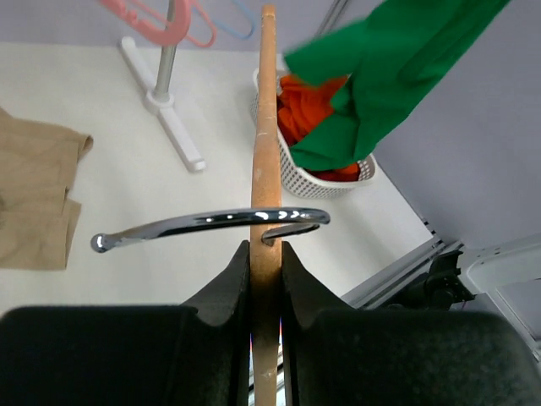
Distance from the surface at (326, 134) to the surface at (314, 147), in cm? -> 3.4
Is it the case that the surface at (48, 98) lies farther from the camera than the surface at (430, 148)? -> Nope
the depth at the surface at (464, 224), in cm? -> 86.0
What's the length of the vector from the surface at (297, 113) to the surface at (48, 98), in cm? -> 45.5
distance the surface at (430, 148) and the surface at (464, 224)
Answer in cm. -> 21.9
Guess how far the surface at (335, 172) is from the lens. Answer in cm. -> 68.9
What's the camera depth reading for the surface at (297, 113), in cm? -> 65.8
